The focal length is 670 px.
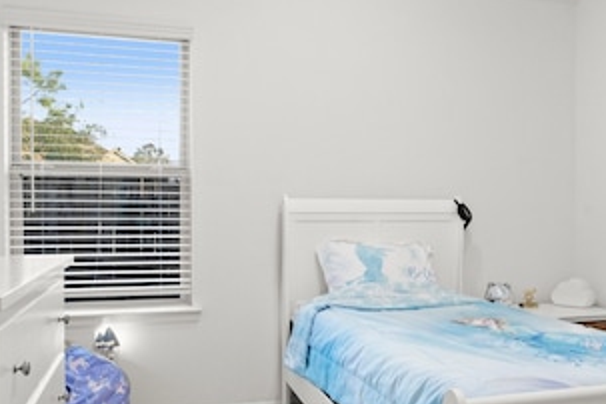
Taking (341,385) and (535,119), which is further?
(535,119)

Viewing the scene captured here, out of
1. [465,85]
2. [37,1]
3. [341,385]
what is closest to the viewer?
[341,385]

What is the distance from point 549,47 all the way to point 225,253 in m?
2.37

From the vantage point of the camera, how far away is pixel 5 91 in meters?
3.34

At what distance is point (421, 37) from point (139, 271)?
2.06 metres

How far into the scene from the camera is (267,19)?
12.0 ft

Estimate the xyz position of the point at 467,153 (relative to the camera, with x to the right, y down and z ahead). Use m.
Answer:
(0.99, -0.29, 3.97)

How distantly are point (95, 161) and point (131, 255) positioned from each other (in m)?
0.51

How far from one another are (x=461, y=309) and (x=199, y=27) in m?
1.97

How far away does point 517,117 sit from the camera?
4.06 meters

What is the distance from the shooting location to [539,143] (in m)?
4.09

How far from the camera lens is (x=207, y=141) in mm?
3550

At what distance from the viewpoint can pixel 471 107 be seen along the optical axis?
3979mm

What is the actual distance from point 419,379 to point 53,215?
226cm

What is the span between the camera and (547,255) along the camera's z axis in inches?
161

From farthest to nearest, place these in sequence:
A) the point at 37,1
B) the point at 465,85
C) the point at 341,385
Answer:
the point at 465,85
the point at 37,1
the point at 341,385

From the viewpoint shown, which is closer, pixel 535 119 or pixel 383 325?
pixel 383 325

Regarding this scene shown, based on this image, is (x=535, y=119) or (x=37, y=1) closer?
(x=37, y=1)

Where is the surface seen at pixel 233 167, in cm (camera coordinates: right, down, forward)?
(-36, -18, 359)

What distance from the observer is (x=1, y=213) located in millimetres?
3341

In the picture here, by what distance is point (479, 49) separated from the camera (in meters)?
3.99

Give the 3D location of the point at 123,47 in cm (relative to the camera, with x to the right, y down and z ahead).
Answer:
(-92, -80, 354)

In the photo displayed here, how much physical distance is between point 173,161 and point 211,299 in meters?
0.76
